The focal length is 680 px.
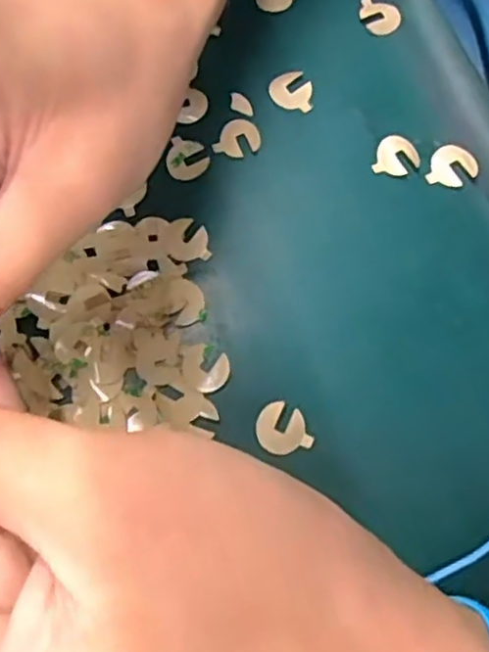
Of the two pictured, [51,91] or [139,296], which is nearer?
[51,91]

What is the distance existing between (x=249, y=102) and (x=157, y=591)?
0.20 m

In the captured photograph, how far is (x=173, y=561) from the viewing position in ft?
0.45

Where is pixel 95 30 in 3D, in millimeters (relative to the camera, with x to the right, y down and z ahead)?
(-35, -70, 148)

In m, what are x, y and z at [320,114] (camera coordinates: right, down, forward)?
(0.032, -0.090, 0.278)

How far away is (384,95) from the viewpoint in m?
0.28

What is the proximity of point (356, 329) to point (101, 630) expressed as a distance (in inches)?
6.35

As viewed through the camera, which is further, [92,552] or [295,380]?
[295,380]

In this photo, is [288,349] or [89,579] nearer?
[89,579]

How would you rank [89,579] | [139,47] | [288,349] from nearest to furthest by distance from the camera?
1. [89,579]
2. [139,47]
3. [288,349]

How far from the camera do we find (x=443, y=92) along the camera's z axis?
28.0 cm

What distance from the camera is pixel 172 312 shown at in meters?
0.26

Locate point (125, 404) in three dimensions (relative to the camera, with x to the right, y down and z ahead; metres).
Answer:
(-0.044, 0.027, 0.253)

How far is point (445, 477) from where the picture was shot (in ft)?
0.83

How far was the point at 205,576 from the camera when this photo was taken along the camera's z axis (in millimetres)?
138

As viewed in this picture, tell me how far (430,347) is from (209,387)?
85 millimetres

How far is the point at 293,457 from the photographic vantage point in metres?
0.25

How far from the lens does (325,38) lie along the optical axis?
0.933ft

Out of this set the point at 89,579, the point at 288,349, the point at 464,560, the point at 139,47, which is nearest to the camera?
the point at 89,579

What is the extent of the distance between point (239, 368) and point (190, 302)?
3.1 centimetres

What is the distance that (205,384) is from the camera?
257mm

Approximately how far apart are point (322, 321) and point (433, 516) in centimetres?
7.5

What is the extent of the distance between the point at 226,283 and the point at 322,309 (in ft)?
0.13
